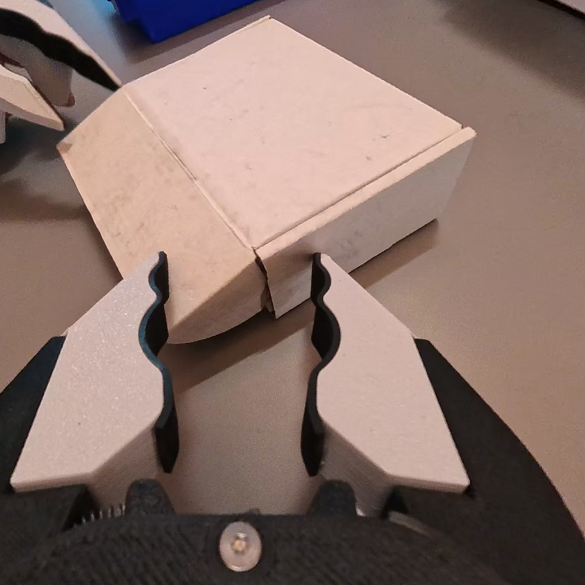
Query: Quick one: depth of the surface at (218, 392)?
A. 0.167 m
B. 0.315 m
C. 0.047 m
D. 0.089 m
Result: A. 0.167 m
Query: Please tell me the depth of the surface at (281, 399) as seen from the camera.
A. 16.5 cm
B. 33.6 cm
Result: A. 16.5 cm
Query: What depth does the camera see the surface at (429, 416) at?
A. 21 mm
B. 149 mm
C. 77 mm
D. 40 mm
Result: C. 77 mm
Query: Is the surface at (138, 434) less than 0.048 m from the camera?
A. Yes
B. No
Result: B. No
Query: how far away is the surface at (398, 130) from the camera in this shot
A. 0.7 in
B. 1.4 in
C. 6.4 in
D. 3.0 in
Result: C. 6.4 in
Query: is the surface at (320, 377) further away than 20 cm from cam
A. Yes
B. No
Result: B. No
